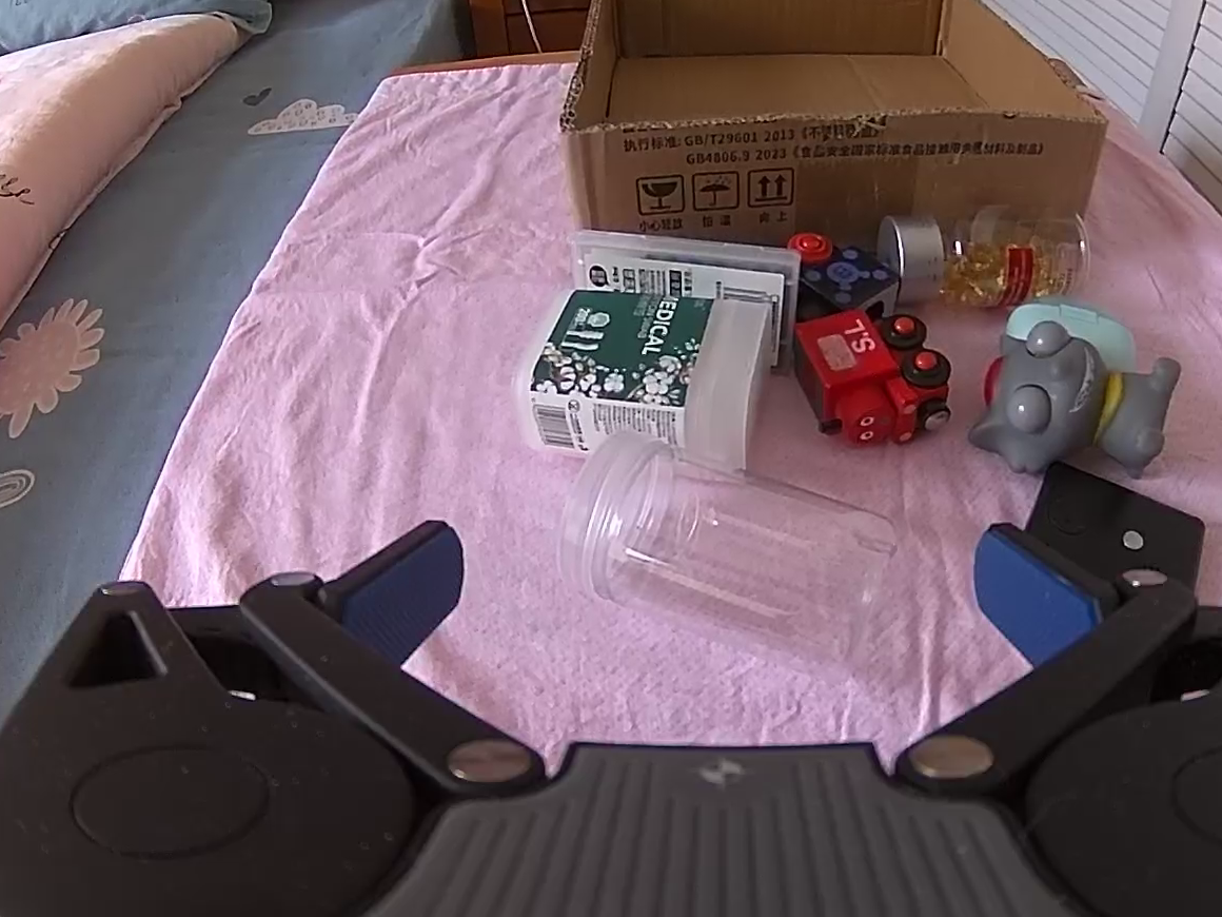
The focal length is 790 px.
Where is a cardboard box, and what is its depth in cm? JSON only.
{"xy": [919, 132], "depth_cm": 32.4}
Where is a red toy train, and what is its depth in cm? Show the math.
Location: (872, 379)
Endpoints: (799, 378), (949, 374)
Apparent size = sqrt((949 - 799)^2 + (378 - 374)^2) = 150 px
Real size ≈ 5.6 cm
Distance from the camera = focal length * real size / apparent size = 790 * 5.6 / 150 = 29.5 cm
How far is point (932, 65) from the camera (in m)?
0.528
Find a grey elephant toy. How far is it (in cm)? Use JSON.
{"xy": [1053, 403], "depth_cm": 26.0}
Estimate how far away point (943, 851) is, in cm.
4.8
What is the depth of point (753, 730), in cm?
20.9
